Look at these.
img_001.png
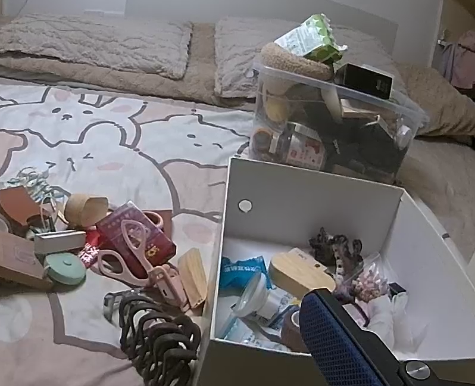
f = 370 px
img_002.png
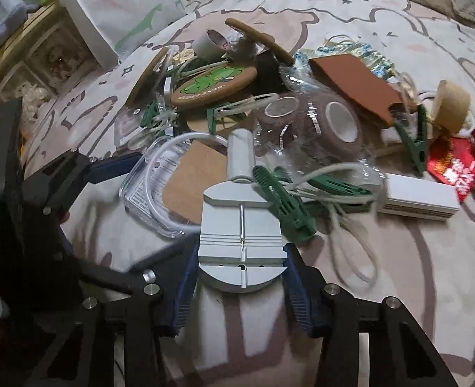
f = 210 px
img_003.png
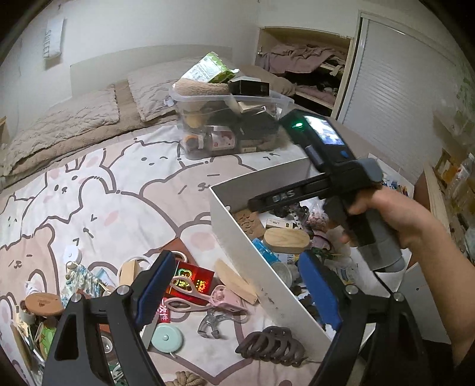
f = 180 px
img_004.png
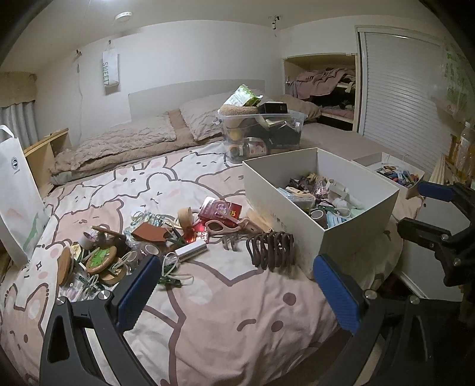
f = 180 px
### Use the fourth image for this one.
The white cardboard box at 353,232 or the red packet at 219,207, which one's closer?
The white cardboard box sits closer.

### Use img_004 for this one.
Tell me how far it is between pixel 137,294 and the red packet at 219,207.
approx 333mm

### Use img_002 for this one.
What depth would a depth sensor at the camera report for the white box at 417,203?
Close to 99mm.

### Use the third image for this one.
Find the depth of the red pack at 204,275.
It's 257mm away.

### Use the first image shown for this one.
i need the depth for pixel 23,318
Roughly 306mm from the viewpoint.

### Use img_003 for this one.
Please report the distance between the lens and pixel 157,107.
697mm, roughly.

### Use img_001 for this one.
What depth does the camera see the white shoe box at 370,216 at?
About 516mm from the camera.

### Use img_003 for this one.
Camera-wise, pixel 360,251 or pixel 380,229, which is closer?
It looks like pixel 380,229 is nearer.

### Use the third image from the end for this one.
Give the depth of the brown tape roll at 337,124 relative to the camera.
Approximately 123mm.

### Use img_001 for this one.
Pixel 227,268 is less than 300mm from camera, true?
No.

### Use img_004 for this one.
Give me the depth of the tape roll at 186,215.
The depth is 385mm.

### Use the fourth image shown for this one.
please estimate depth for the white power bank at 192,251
About 352mm.

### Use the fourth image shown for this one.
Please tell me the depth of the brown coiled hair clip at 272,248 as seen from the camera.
About 303mm.

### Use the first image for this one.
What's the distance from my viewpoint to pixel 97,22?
I'd say 1093mm.

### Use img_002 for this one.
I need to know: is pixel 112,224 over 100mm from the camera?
Yes.

